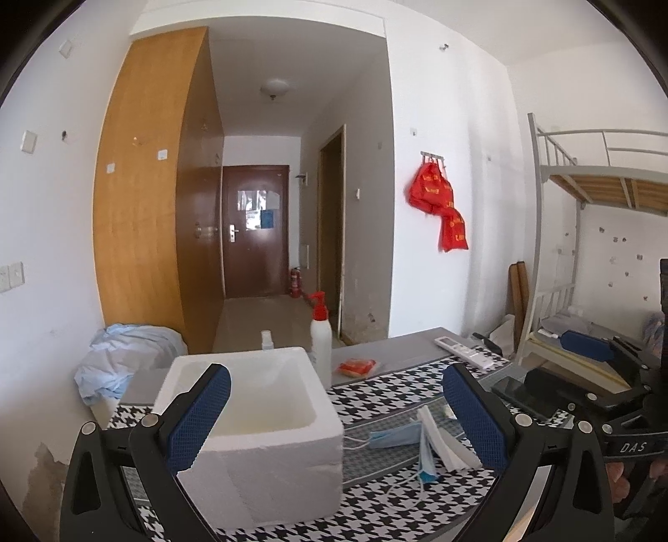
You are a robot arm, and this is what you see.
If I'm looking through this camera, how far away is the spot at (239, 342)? Somewhere near 2.34 m.
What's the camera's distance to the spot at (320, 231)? Roughly 2.84 m from the viewpoint.
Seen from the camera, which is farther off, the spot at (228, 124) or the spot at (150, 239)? The spot at (228, 124) is more distant.
